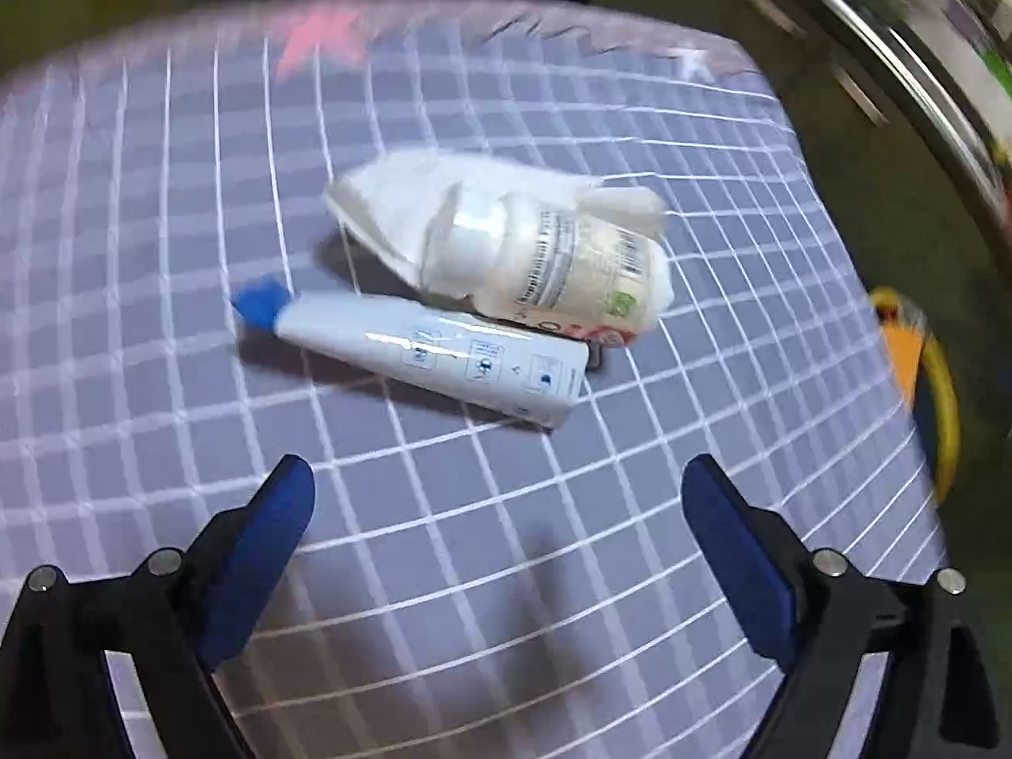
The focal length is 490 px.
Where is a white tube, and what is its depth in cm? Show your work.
Position in the image: (423, 358)
Edges: (400, 381), (419, 303)
Span in pixels = √((419 - 400)² + (381 - 303)²) = 80 px
Physical span ≈ 2.6 cm
Depth = focal length × physical span / span in pixels = 490 × 2.6 / 80 = 15.9 cm
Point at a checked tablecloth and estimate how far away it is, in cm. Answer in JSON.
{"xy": [105, 287], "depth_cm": 14.7}
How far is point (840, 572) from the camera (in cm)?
6.2
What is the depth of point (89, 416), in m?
0.130
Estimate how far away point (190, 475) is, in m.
0.138
